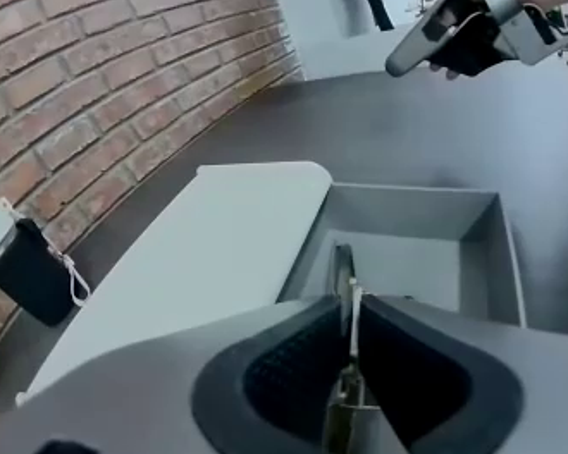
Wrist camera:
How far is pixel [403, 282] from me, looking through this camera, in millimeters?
175
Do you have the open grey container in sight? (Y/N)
Y
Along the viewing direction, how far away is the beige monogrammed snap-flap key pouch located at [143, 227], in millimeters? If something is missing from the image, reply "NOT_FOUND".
NOT_FOUND
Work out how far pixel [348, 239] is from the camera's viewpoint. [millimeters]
214
